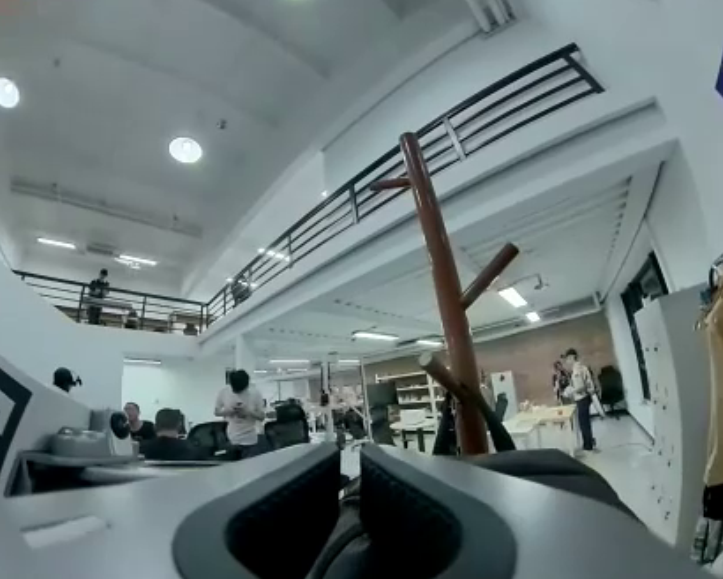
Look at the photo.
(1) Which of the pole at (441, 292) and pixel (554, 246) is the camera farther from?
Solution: pixel (554, 246)
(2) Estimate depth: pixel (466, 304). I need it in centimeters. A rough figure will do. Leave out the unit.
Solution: 32
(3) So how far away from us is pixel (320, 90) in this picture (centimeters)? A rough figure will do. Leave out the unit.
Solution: 399
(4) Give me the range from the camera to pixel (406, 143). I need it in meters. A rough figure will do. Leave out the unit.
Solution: 0.42
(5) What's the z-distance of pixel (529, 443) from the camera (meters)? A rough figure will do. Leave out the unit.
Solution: 2.96
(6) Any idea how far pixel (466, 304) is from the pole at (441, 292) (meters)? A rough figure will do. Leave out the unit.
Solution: 0.03
